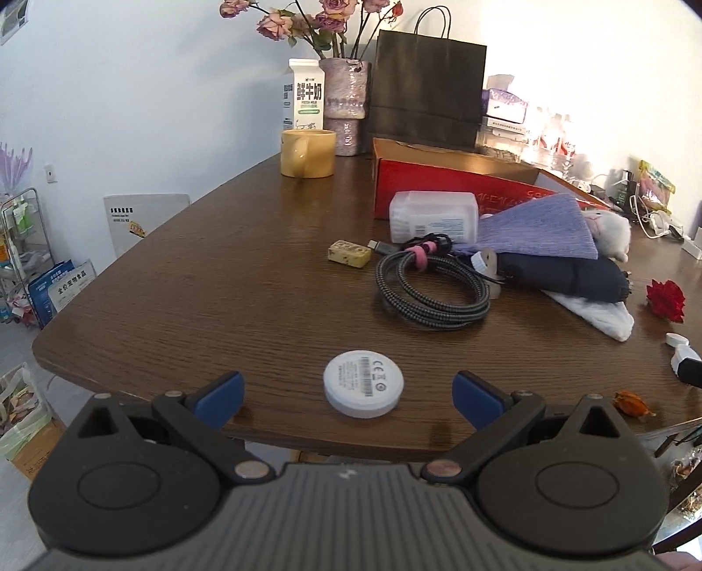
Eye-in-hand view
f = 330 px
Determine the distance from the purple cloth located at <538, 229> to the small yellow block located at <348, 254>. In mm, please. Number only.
192
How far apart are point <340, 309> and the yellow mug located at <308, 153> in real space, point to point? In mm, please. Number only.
363
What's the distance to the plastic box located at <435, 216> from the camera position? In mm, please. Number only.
286
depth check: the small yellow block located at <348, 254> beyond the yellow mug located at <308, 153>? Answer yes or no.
no
